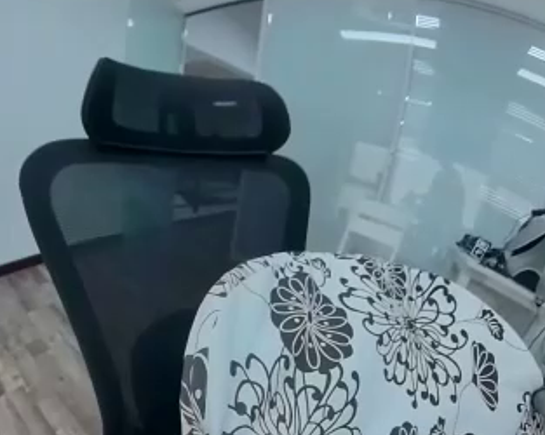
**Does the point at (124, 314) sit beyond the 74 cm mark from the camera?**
No

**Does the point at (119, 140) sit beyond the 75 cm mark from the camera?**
No

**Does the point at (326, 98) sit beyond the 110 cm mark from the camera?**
Yes

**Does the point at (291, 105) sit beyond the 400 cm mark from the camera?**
No

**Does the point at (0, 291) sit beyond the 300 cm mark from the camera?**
No

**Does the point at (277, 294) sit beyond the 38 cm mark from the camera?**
No

